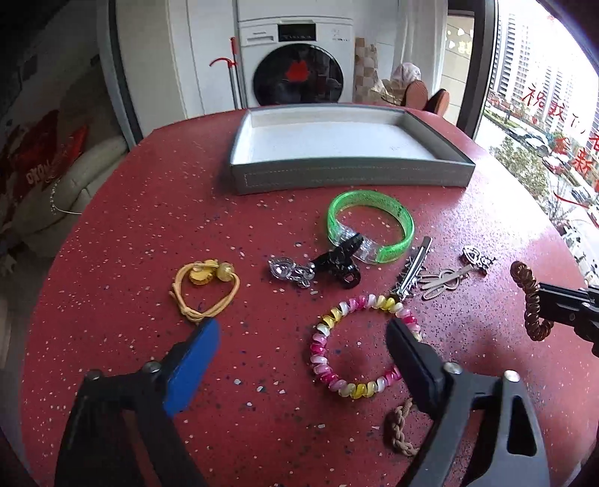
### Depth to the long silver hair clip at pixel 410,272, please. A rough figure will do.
159 mm

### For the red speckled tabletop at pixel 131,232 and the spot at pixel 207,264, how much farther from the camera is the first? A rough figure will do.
42 mm

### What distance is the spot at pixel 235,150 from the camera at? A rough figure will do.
218 mm

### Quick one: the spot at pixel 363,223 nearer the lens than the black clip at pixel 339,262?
no

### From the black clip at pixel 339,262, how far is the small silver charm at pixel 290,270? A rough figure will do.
34 mm

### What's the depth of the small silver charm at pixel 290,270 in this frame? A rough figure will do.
160 mm

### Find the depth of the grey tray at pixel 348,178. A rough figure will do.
223 mm

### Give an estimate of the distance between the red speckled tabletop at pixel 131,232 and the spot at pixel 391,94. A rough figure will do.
1160 mm

